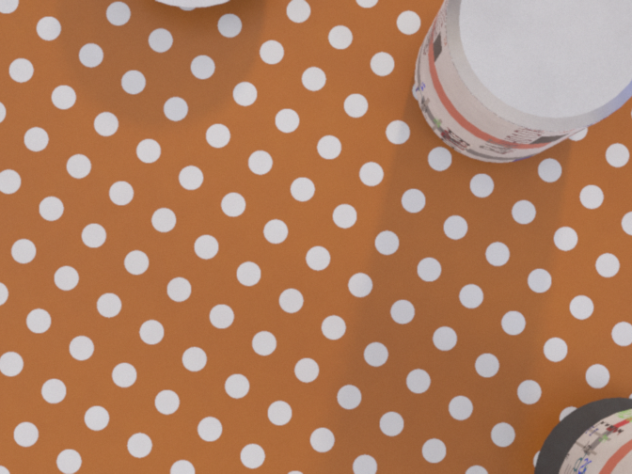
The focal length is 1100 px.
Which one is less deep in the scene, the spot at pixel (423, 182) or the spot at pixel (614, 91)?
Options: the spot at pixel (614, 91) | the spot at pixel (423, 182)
the spot at pixel (614, 91)
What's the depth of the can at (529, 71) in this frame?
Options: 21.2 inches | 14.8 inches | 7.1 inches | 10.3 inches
14.8 inches
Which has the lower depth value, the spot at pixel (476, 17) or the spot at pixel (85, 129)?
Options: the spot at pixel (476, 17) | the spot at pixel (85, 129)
the spot at pixel (476, 17)
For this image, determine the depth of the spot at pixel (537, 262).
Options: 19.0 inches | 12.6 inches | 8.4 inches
19.0 inches
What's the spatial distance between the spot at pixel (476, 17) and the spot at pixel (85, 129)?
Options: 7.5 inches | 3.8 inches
7.5 inches
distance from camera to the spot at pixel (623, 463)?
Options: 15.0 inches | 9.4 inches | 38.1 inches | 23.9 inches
15.0 inches
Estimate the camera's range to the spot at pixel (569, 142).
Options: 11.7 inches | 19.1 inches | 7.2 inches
19.1 inches
